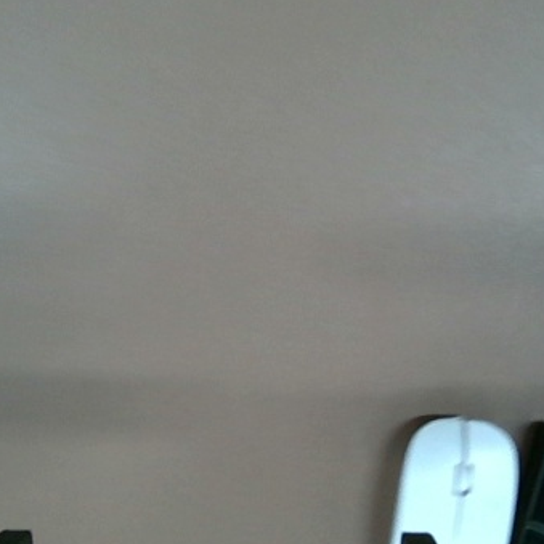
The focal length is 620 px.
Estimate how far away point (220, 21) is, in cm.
27.9
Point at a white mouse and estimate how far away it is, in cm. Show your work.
Position in the image: (459, 477)
Endpoints: (397, 509), (511, 528)
Apparent span = sqrt((511 - 397)^2 + (528 - 509)^2) = 116 px
Actual span: about 5.8 cm
Distance from the camera = focal length * actual span / apparent span = 620 * 5.8 / 116 = 31.0 cm
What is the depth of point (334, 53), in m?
0.282
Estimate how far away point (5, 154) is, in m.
0.289
